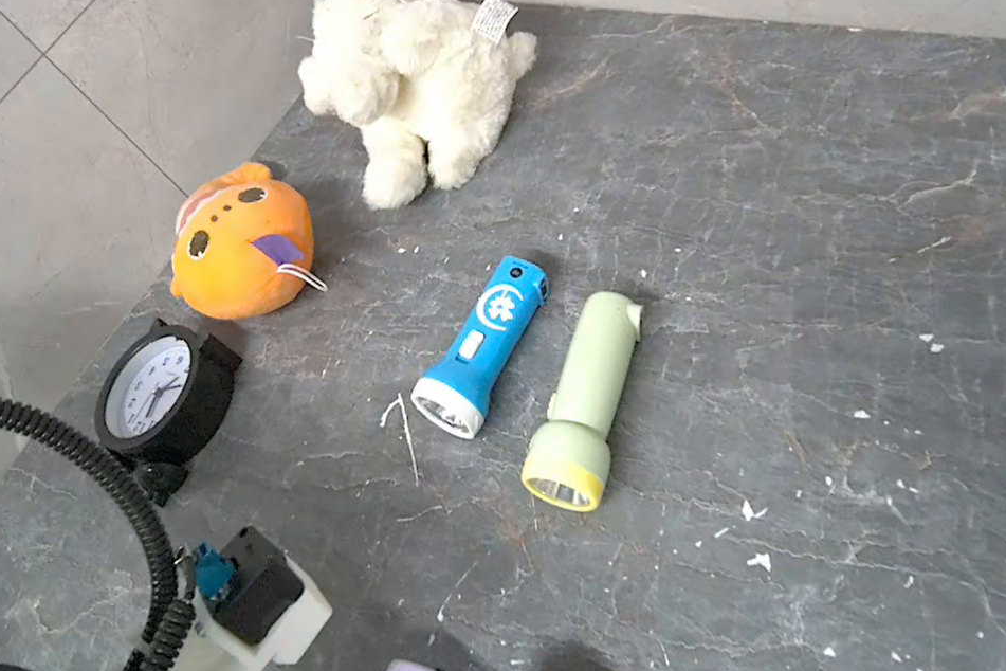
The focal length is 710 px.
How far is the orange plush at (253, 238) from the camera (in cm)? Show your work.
Real size ≈ 10.4 cm
Edges: (174, 251), (312, 230)
Size in pixels = sqrt((312 - 174)^2 + (251 - 230)^2) = 140 px
Distance from the camera = focal length * real size / size in pixels = 710 * 10.4 / 140 = 52.7 cm
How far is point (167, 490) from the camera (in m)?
0.54
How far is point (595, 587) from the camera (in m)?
0.38
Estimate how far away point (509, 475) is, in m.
0.44
